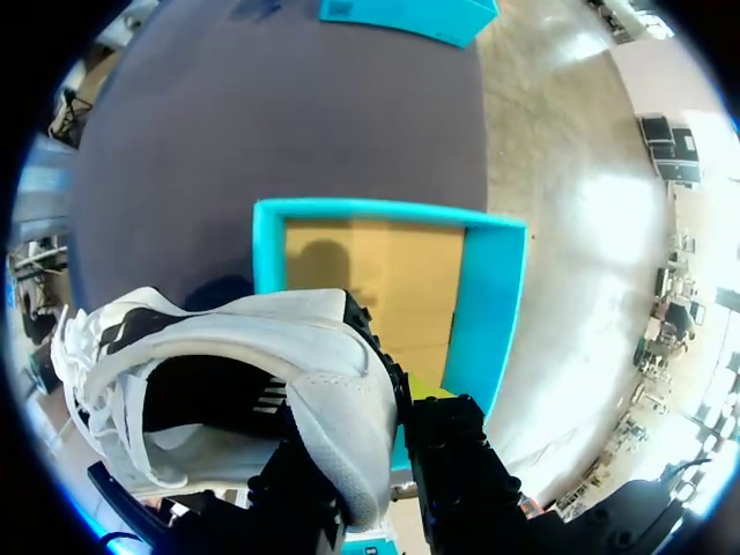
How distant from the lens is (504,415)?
176.8cm

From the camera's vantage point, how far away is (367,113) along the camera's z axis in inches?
12.24

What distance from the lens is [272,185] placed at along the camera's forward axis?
30.3cm

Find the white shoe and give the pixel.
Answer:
(337, 405)

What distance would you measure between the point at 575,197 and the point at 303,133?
2.116 meters

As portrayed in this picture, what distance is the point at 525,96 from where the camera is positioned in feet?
3.880

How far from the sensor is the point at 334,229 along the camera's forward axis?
1.097 feet

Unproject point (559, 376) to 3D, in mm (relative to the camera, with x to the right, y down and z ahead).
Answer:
(1768, 943, 1903)

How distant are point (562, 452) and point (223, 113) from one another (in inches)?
214.85

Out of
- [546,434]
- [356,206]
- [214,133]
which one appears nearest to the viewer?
[356,206]

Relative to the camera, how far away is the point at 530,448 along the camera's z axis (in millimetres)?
2171

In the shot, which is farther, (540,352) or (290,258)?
(540,352)

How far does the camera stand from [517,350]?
62.86 inches

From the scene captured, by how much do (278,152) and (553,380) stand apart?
269.8 centimetres

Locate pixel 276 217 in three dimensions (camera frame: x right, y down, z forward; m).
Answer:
(-0.129, -0.078, 0.260)

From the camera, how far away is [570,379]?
2019 mm

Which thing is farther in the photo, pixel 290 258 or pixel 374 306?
pixel 374 306

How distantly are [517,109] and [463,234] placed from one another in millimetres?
1606
